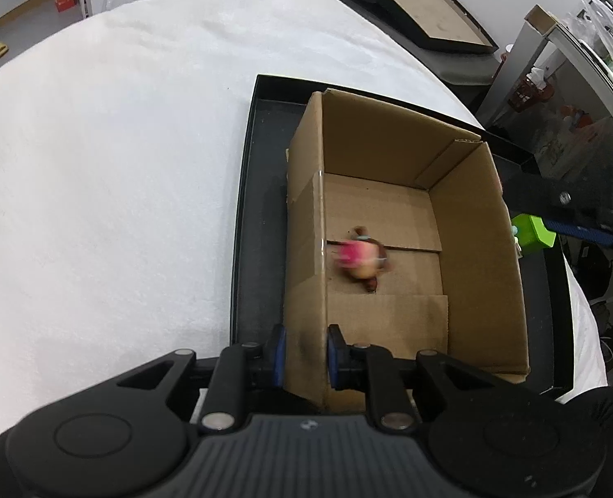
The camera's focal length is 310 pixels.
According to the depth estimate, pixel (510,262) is 19.3 cm from the camera.
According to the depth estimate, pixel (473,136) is 21.5 cm from the camera.
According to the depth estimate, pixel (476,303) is 22.2 cm from the camera.
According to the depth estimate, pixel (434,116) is 32.4 cm from the camera.
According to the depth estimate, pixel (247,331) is 22.2 cm from the camera.
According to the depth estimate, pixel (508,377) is 16.4 cm from the camera.
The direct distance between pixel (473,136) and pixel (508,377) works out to 18.9 cm.
